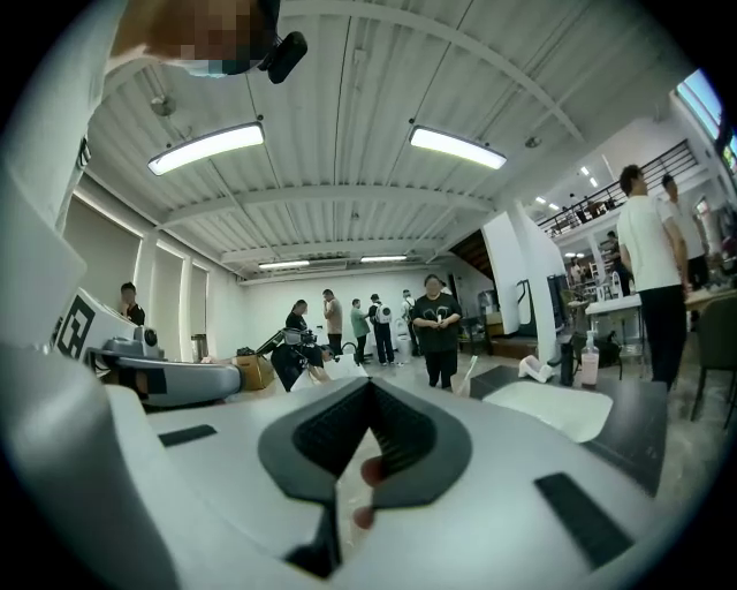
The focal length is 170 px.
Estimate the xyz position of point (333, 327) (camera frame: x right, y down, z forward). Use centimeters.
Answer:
(-71.8, 71.4, 340.5)

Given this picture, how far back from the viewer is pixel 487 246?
2.858 m

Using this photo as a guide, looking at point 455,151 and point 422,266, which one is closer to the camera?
point 455,151

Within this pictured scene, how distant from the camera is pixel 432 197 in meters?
2.218

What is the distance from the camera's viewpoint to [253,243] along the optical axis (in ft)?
9.805

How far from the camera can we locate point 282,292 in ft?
13.715

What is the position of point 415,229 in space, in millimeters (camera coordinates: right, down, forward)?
(953, -1294, 3424)

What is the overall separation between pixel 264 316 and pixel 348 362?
10.261 feet

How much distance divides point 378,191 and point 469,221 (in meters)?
2.043

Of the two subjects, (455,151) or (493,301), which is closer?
(455,151)

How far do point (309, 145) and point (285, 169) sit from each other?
1.366 feet

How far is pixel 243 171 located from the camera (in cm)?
141.1

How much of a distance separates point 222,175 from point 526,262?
13.514 ft

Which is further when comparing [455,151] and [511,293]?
[511,293]

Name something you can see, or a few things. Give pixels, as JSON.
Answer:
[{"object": "toothbrush", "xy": [469, 371]}]

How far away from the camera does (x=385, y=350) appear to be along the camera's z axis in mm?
3662

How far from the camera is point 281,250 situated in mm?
3281

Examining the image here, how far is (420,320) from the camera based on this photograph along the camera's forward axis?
5.991ft
